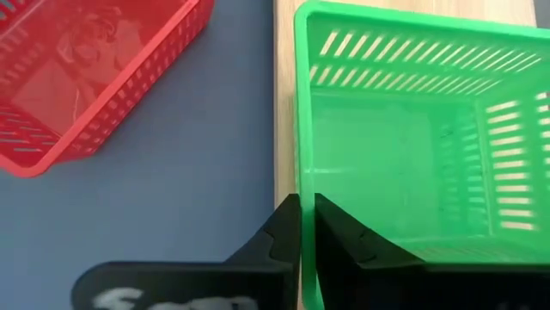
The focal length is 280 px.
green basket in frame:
yep
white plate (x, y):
no white plate visible
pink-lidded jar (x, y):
no pink-lidded jar visible
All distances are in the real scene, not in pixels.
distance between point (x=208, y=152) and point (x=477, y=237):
7.3 inches
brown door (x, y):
not in view
